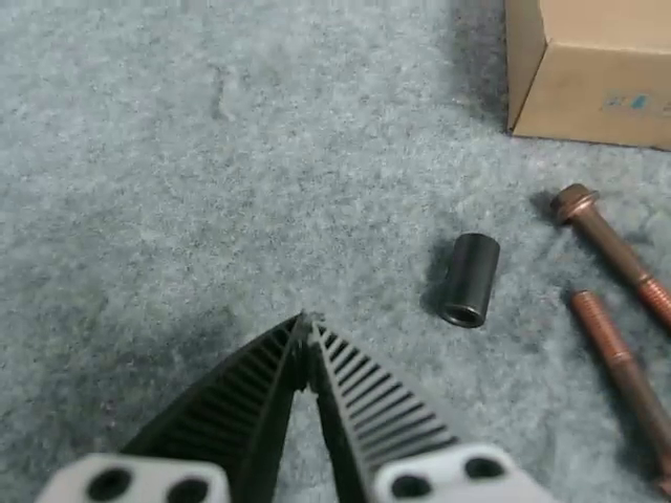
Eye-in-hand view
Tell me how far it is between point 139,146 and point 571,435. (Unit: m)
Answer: 0.227
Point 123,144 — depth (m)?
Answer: 0.241
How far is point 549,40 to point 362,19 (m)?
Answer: 0.133
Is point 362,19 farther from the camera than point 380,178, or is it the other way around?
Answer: point 362,19
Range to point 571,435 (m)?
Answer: 0.159
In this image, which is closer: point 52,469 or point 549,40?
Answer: point 52,469
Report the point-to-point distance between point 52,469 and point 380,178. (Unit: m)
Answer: 0.171
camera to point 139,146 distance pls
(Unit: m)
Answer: 0.239
